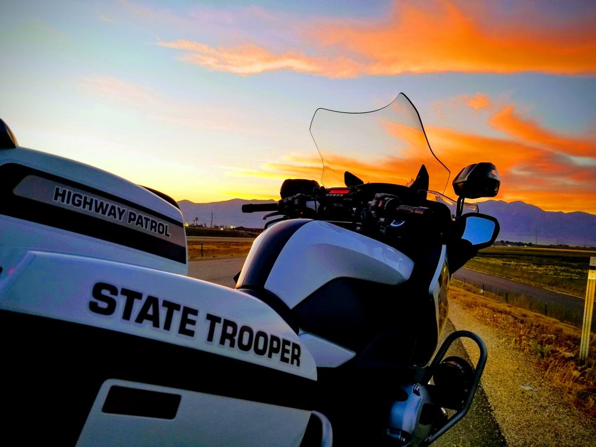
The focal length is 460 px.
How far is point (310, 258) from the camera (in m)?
1.054
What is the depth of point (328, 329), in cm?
105.8
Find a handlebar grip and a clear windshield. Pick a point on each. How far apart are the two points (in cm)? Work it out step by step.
Handlebar grip: pixel (259, 207), depth ≈ 157.5 cm
Clear windshield: pixel (376, 145), depth ≈ 148.4 cm
Gap in the image plane ≈ 43.1 cm
Depth gap = 157.5 − 148.4 = 9.1 cm
Distance = √(gap in the image plane² + depth gap²) = √(43.1² + 9.1²) = 44.1 cm
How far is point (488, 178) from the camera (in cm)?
127.7
